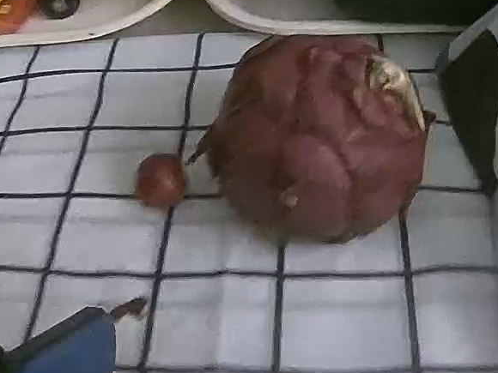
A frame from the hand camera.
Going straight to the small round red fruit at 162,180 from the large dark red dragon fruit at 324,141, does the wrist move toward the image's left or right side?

left

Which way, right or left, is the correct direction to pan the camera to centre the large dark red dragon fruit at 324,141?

right

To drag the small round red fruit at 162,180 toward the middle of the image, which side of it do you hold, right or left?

right

